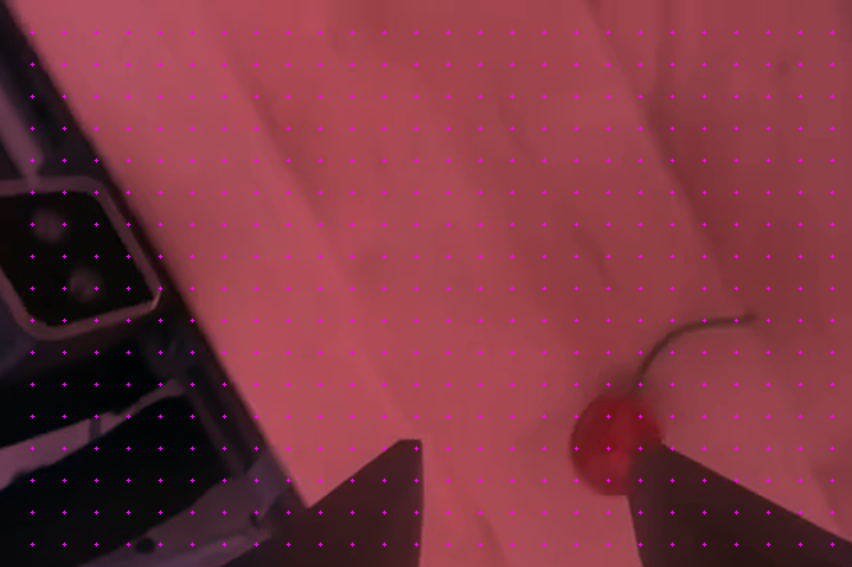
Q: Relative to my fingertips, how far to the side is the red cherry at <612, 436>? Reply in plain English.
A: About 1.0 in right, I think.
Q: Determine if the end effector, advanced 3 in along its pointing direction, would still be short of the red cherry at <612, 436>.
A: no
